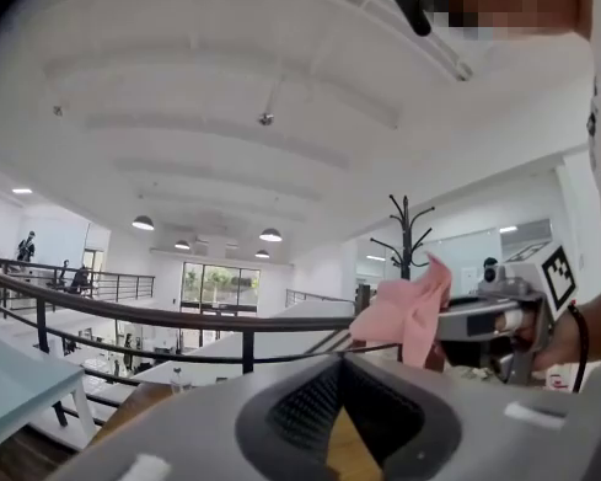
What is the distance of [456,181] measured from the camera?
1318mm

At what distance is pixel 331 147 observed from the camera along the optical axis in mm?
3181

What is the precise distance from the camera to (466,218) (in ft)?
8.456

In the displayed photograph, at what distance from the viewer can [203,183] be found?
4577 mm

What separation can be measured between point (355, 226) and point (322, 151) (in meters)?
1.567

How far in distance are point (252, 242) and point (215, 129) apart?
179.69 inches

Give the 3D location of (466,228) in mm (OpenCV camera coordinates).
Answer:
(2977, -320, 2564)

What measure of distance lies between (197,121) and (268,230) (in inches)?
101.17

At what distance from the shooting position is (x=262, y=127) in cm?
297.6

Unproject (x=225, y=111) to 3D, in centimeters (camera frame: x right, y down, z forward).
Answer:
(-124.5, -205.6, 268.2)

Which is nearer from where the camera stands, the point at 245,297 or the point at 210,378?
the point at 210,378

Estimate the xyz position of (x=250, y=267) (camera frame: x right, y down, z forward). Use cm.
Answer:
(-199.0, 103.0, 724.1)

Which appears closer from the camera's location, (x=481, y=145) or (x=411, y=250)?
(x=411, y=250)

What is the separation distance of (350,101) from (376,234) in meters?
2.891

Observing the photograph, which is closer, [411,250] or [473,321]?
[473,321]

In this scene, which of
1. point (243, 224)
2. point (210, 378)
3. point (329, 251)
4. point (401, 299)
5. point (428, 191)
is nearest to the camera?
point (401, 299)

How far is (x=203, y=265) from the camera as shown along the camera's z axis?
7053 millimetres

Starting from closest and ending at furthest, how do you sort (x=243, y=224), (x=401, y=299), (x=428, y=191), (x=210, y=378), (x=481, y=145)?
(x=401, y=299) < (x=481, y=145) < (x=428, y=191) < (x=210, y=378) < (x=243, y=224)

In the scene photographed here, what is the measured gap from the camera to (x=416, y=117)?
1.951 metres

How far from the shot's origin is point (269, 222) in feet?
19.833

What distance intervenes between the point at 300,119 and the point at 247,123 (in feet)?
2.941

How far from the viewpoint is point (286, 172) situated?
4.145 m

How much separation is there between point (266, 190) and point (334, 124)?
8.075 ft
